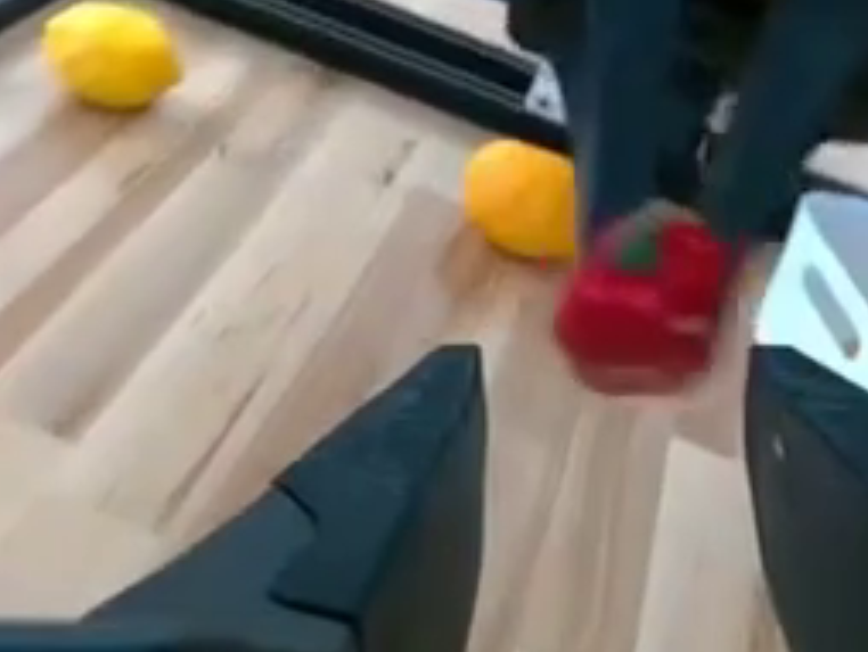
### Suppose the yellow lemon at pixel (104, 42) and the wrinkled red pepper at pixel (651, 281) switched positions. On which side of the yellow lemon would the wrinkled red pepper at pixel (651, 281) then be, right or left? Format: JSON
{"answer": "left"}

### If y grows downward from the top of the photo, does the wrinkled red pepper at pixel (651, 281) have a smaller y than the yellow lemon? Format: JSON
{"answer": "no"}

### After a left-right flip of the image, is the yellow lemon to the left or right of the wrinkled red pepper at pixel (651, 281)? Format: JSON
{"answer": "right"}

### If a label said the yellow lemon is shorter than the wrinkled red pepper at pixel (651, 281), would the label be inaccurate? Format: JSON
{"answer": "yes"}

### For a loop over y counting up from 0 in top-left-origin pixel coordinates, which is reached first, the wrinkled red pepper at pixel (651, 281) or the yellow lemon? Format: JSON
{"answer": "the yellow lemon"}

### Would the yellow lemon lead if the yellow lemon and the wrinkled red pepper at pixel (651, 281) got reeled in toward the camera together? Format: JSON
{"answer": "no"}

